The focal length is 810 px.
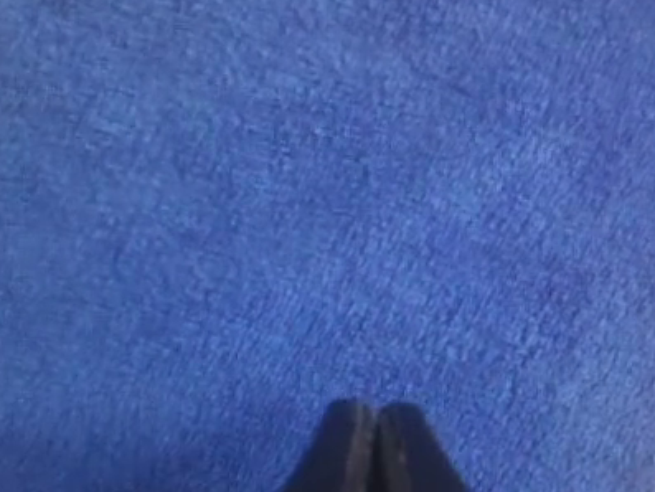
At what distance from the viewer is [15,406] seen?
14.5cm

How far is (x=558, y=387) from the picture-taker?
0.14m

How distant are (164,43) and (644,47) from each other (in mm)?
82

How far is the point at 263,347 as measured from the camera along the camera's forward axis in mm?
143

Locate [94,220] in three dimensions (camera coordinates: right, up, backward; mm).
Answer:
(-40, 4, -144)

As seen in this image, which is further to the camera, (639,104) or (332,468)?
(639,104)

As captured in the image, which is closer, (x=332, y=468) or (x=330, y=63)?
(x=332, y=468)

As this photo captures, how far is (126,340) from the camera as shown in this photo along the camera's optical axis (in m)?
0.14

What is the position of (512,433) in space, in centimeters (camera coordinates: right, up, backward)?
(3.2, -3.3, -14.1)

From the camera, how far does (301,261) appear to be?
142 millimetres

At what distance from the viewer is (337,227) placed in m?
0.14

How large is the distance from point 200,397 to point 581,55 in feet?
0.29

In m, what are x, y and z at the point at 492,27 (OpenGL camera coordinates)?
(0.028, 0.037, -0.138)

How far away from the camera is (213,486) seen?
0.14 metres

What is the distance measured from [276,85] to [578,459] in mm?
84

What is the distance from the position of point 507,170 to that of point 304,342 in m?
0.05

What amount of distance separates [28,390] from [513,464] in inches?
3.36

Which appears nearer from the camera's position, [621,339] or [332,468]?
[332,468]

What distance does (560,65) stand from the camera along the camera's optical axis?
138 mm

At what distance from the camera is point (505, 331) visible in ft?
0.46

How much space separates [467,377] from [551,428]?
0.056 ft
